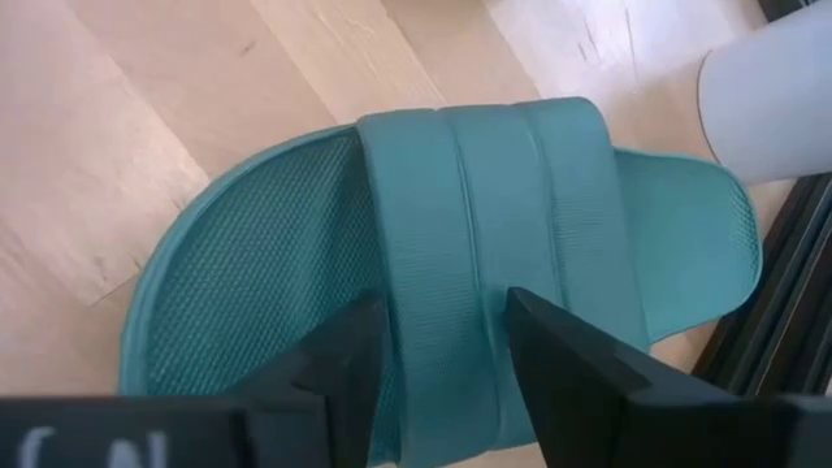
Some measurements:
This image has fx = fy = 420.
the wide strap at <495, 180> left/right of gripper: right
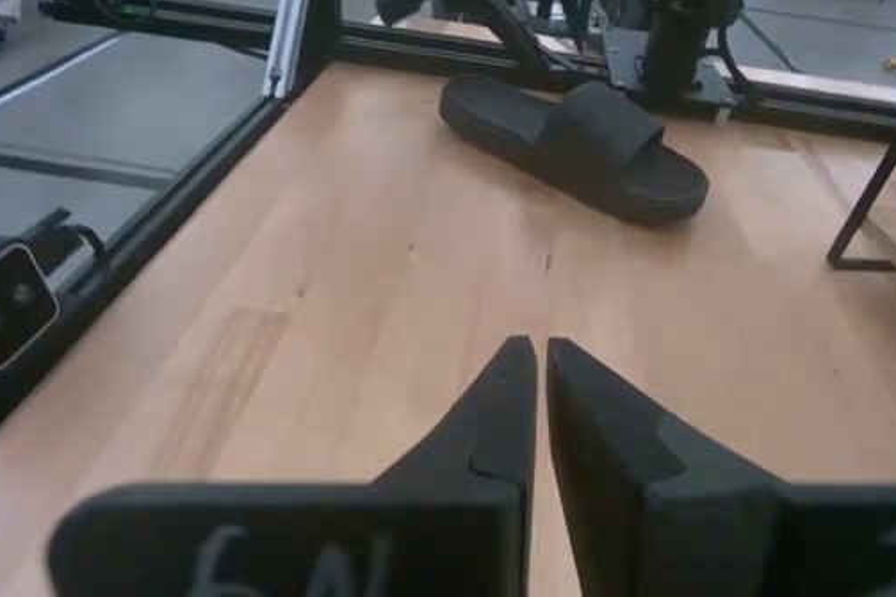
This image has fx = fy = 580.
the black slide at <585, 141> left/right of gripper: right
